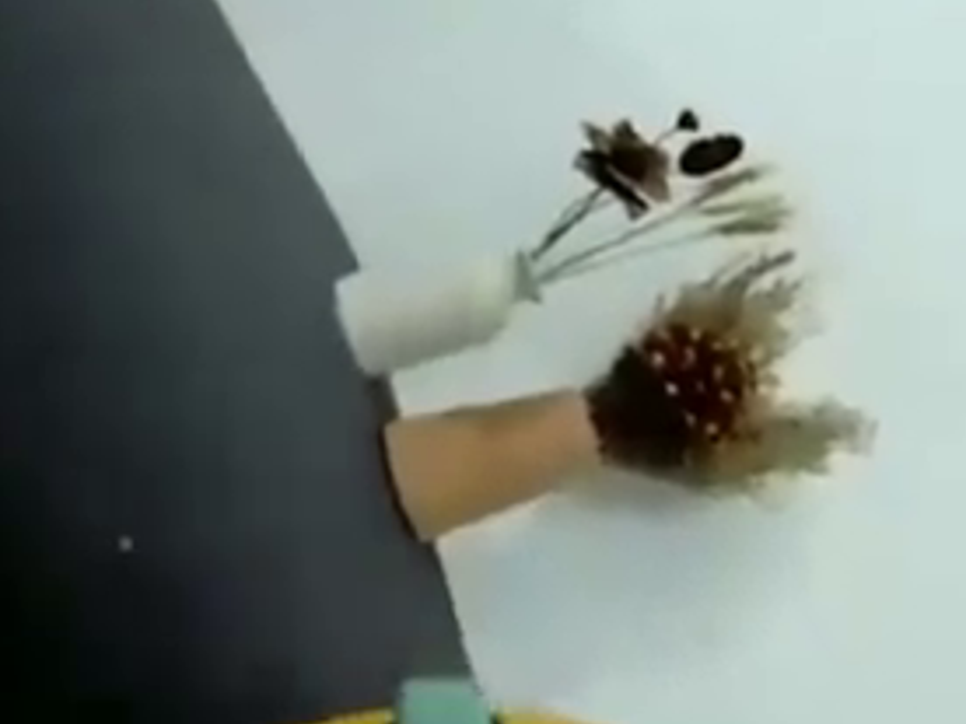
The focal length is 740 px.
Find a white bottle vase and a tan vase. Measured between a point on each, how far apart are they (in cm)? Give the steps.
White bottle vase: pixel (400, 320), depth: about 48.7 cm
Tan vase: pixel (470, 463), depth: about 47.5 cm
Offset in the image plane: about 10.5 cm
Depth offset = 48.7 - 47.5 = 1.2 cm
Distance = sqrt(offset in the image plane^2 + depth offset^2) = sqrt(10.5^2 + 1.2^2) = 10.6 cm
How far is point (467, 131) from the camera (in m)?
0.72
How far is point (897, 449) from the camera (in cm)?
57.4
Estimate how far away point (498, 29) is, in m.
0.75
